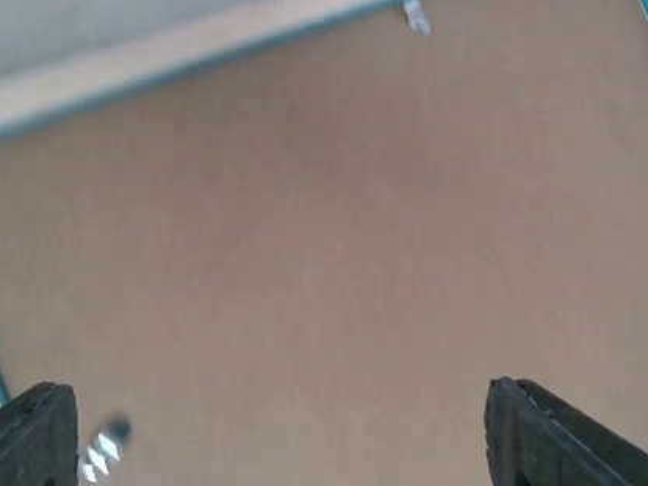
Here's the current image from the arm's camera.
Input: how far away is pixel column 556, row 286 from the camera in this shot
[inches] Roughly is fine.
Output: 10 in.
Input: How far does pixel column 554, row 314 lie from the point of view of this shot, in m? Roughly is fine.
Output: 0.26 m.
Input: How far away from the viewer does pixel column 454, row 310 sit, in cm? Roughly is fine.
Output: 24 cm.
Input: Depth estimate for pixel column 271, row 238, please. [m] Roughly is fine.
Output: 0.22 m.
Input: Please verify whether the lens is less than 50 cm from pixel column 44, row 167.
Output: Yes.
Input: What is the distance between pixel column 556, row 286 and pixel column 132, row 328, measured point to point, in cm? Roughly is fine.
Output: 17 cm.
